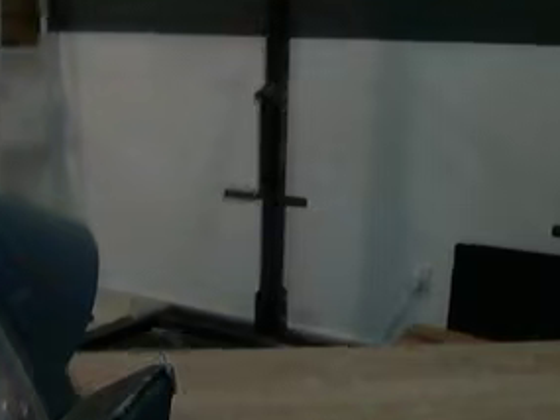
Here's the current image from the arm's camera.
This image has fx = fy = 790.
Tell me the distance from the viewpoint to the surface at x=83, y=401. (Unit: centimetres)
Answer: ~10 cm
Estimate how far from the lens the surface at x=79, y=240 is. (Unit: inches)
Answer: ~23 in
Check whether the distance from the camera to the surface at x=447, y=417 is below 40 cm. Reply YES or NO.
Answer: NO
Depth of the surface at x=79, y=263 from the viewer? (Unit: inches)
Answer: ~23 in
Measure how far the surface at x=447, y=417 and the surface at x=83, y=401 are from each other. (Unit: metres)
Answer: ~0.55 m
